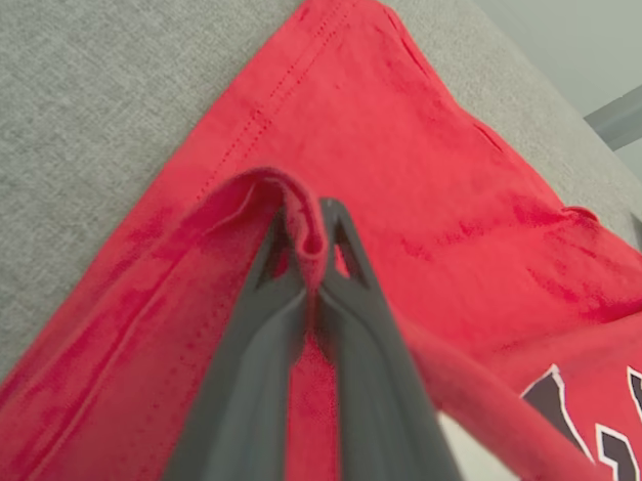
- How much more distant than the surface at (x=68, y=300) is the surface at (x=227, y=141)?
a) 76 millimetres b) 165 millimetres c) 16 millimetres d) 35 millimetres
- d
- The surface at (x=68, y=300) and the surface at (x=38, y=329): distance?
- 8 millimetres.
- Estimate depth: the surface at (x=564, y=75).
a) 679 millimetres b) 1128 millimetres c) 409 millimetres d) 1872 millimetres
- a
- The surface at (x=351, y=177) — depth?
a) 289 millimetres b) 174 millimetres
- b
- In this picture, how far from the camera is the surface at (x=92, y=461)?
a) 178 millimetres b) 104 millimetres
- b
